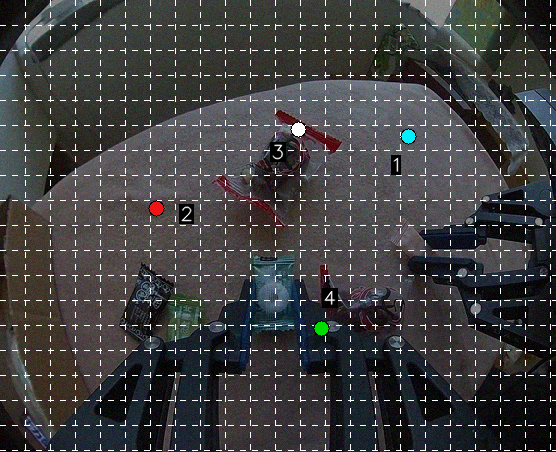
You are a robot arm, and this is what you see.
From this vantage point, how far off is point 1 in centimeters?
19.3 cm
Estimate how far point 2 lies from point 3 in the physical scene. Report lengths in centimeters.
11.6 cm
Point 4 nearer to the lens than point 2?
yes
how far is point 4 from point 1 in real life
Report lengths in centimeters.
23.2 cm
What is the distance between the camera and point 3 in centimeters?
13.7 cm
